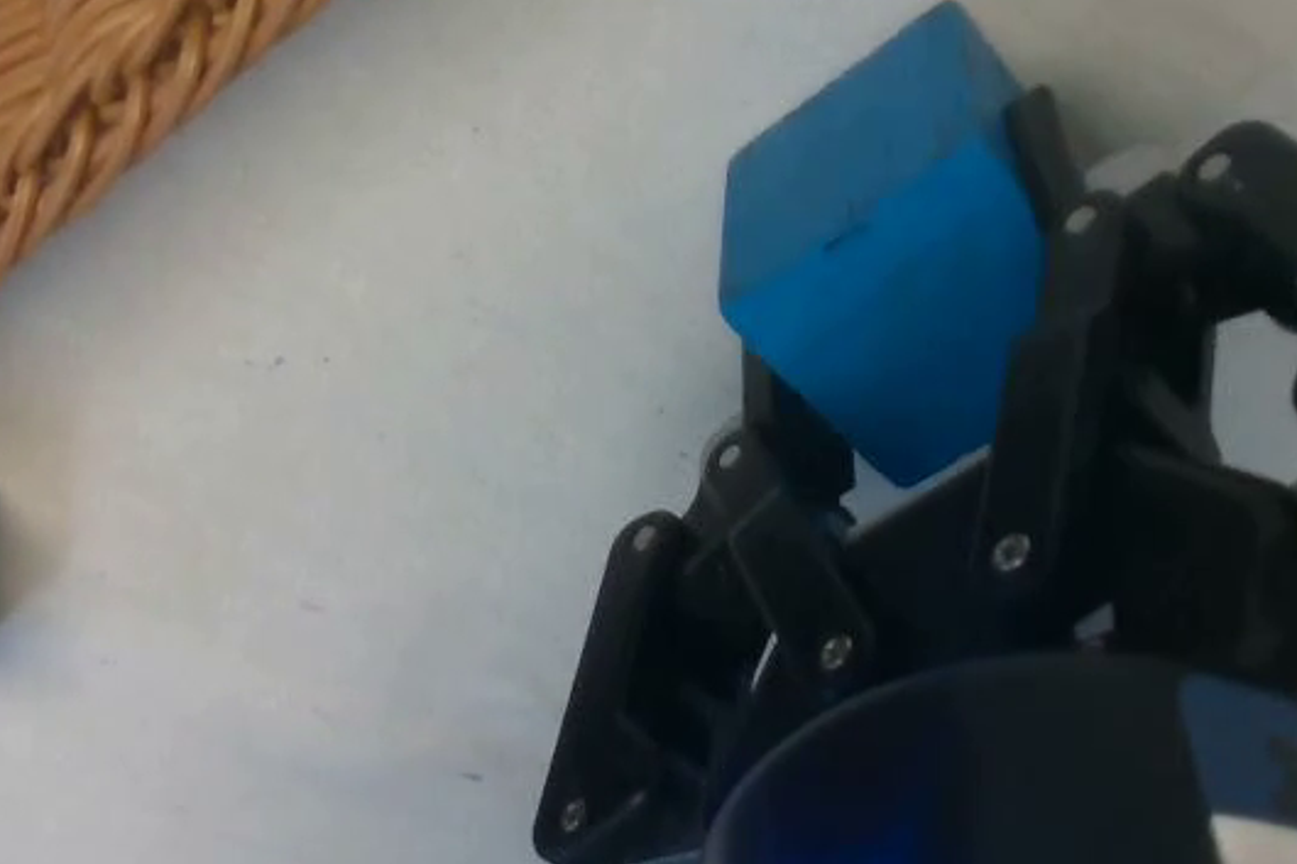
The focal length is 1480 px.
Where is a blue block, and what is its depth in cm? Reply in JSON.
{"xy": [879, 287], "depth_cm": 22.6}
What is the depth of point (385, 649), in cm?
36.5
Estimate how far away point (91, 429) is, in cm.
32.4
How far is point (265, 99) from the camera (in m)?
0.269
